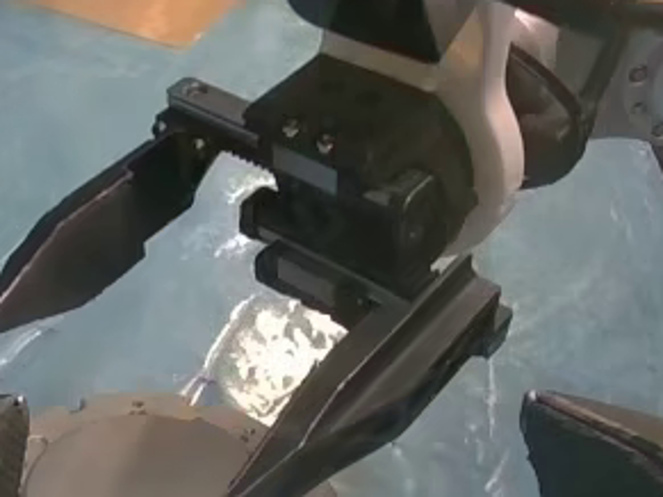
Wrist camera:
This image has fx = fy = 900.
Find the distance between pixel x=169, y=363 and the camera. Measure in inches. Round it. approx. 13 inches
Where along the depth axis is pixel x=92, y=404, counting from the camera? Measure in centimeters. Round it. approx. 23 centimeters
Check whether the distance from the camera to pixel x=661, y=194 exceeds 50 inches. no
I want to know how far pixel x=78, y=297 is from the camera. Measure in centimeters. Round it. approx. 21 centimeters
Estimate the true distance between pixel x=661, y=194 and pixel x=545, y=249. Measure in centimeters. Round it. approx. 17 centimeters
